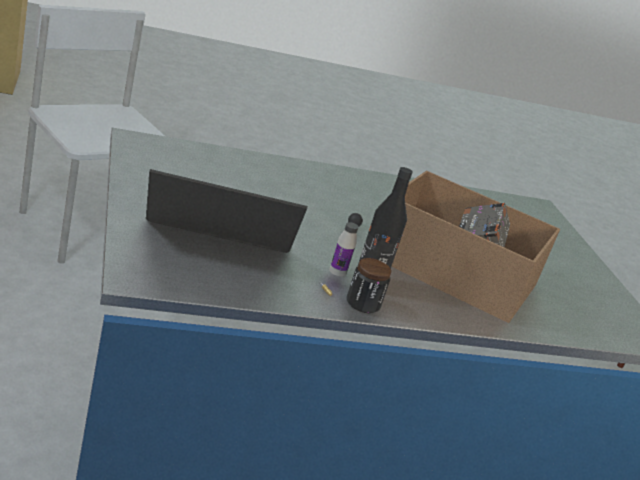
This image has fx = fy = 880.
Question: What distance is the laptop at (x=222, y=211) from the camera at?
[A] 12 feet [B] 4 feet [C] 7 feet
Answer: [C] 7 feet

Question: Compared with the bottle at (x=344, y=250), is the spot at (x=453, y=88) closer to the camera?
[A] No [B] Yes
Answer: [A] No

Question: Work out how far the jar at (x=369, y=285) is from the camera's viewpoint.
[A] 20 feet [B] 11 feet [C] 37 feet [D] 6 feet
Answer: [D] 6 feet

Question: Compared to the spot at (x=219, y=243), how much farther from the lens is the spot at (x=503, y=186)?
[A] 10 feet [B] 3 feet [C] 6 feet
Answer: [A] 10 feet

